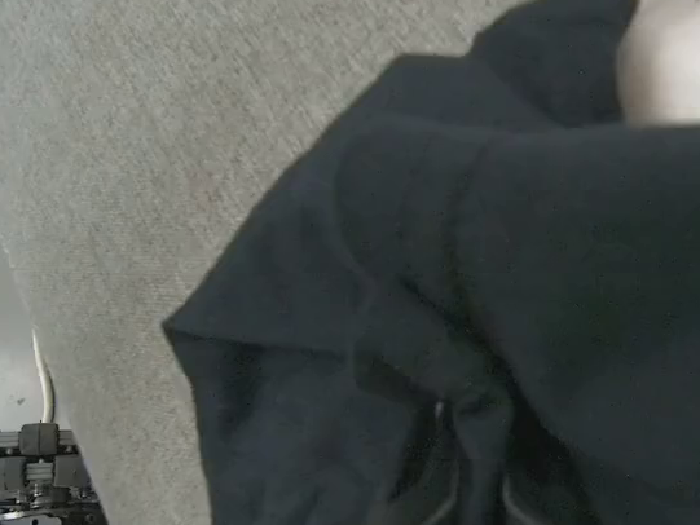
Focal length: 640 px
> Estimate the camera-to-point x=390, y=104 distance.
Looking through the camera, point x=390, y=104 is about 11.8cm away.
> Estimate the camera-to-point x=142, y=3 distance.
Looking through the camera, point x=142, y=3 is about 19.6cm away.
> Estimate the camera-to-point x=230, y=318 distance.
Looking through the camera, point x=230, y=318 is about 13.0cm away.
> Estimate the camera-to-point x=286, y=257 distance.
Looking through the camera, point x=286, y=257 is about 12.0cm away.
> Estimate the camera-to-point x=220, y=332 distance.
Looking through the camera, point x=220, y=332 is about 13.2cm away.
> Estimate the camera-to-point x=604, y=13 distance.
Looking through the camera, point x=604, y=13 is about 10.8cm away.
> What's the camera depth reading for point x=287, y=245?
The z-distance from the camera to point x=287, y=245 is 11.9cm.
